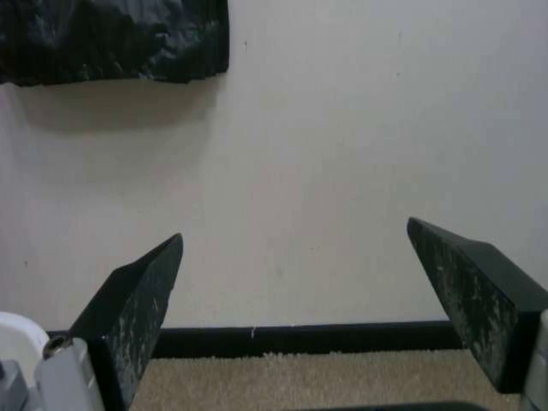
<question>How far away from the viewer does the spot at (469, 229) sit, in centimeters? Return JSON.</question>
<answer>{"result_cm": 53.6}</answer>
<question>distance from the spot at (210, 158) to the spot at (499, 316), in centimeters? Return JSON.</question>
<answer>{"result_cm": 42.4}</answer>
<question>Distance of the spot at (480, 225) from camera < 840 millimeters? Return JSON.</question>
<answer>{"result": true}</answer>
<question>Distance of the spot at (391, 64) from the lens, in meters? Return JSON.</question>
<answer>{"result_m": 0.429}</answer>
